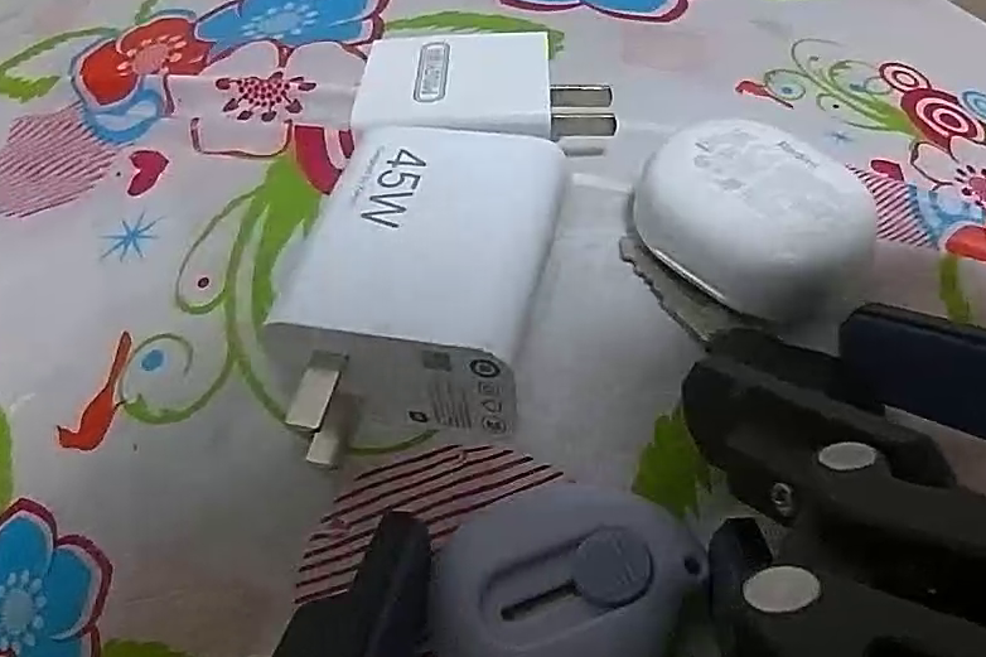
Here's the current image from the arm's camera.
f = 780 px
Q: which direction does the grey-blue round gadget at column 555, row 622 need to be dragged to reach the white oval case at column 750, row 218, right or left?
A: Right.
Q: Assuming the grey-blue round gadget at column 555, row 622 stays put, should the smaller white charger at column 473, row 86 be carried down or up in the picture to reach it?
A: Down.
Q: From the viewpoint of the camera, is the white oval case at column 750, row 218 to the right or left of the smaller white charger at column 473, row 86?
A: Right.
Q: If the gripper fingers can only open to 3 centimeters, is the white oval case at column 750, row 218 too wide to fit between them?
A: Yes.
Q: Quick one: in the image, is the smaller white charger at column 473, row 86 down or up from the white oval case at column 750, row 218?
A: Up.
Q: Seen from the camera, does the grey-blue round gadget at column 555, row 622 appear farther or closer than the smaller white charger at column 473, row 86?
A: Closer.
